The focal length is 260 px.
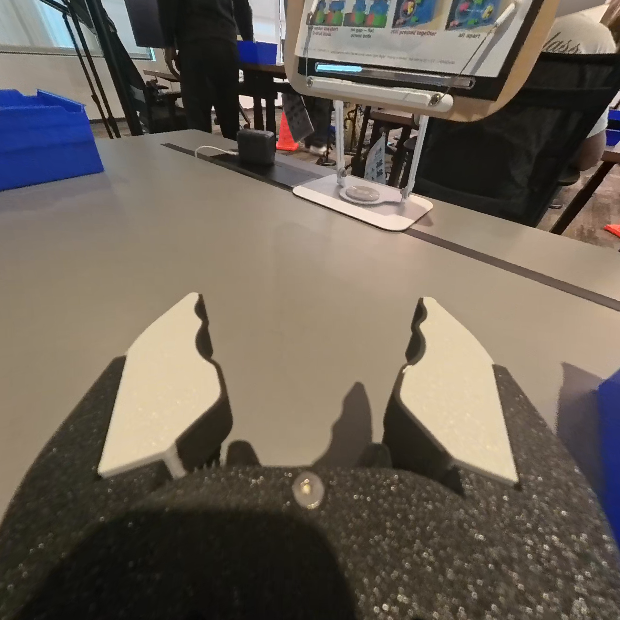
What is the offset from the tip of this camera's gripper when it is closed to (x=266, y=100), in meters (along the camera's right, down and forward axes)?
(-0.366, -1.742, 2.032)

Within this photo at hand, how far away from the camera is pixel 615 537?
140 mm

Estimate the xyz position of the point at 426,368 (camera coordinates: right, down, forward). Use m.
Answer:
(0.036, 0.018, 0.082)

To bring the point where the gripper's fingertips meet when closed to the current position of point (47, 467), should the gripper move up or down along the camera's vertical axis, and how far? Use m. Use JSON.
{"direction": "down", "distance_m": 0.043}

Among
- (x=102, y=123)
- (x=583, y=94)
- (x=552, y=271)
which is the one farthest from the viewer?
(x=102, y=123)

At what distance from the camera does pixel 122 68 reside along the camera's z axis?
102.7 centimetres

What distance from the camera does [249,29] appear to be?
177.5 centimetres

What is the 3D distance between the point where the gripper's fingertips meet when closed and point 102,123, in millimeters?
5780

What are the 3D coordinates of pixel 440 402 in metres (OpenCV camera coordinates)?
(0.036, 0.025, 0.071)

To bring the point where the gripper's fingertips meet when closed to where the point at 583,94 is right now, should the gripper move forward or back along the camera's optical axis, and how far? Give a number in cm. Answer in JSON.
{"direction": "forward", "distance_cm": 50.1}

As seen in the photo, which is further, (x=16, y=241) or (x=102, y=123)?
(x=102, y=123)

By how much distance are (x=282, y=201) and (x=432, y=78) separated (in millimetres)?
255

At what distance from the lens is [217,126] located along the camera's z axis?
103.80 inches

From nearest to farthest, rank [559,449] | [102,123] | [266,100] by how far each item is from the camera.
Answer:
[559,449]
[266,100]
[102,123]

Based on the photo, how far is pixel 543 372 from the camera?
22.4cm

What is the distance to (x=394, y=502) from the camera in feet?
0.156

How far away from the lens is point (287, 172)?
0.567 metres

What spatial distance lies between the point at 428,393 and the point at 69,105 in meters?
0.704

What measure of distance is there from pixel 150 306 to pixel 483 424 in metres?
0.274

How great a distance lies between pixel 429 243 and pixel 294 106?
2835 millimetres

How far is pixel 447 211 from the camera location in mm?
464

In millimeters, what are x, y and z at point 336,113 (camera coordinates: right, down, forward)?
(44, -321, 426)

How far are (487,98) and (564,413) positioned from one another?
0.326m

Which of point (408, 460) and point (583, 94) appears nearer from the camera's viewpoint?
point (408, 460)

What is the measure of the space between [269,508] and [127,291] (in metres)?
0.287

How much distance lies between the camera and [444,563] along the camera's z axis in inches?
1.61
